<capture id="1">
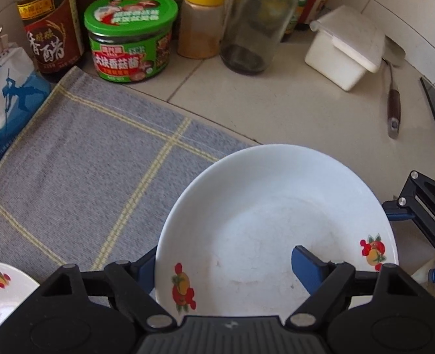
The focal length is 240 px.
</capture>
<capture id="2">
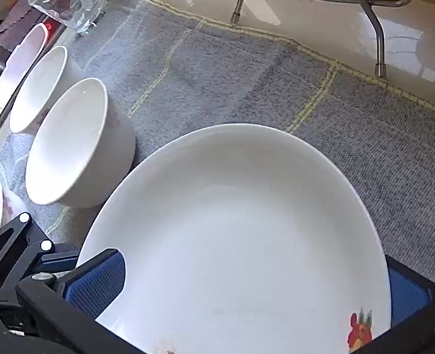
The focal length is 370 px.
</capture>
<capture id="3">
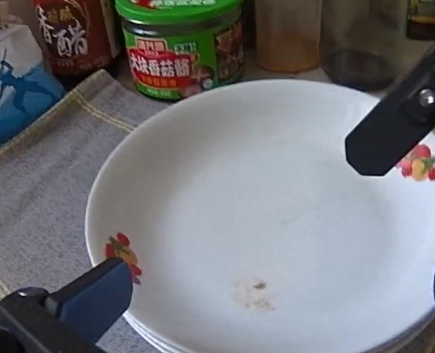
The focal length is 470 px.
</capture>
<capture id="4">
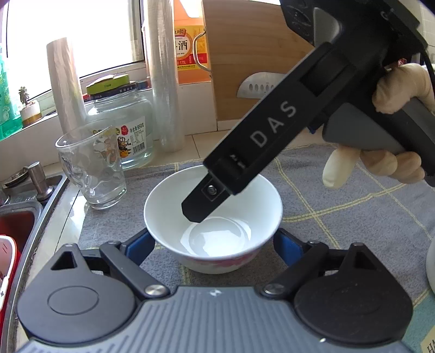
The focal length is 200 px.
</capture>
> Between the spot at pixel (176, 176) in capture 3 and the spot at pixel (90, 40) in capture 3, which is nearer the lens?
spot at pixel (176, 176) in capture 3
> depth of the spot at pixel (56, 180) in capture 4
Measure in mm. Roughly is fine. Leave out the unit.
288
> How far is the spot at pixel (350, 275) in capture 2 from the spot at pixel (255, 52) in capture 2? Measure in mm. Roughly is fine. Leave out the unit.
194
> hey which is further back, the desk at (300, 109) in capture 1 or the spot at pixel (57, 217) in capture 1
desk at (300, 109) in capture 1
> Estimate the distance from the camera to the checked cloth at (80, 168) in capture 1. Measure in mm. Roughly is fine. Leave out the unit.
202
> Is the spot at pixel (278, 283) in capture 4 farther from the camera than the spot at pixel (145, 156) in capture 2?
no
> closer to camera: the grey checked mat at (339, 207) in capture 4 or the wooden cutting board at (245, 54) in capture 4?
grey checked mat
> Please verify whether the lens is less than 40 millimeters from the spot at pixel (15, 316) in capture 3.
no
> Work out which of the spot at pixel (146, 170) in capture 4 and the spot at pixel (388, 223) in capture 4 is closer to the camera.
spot at pixel (388, 223) in capture 4
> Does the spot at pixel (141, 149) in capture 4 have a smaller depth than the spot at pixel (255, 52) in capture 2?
no
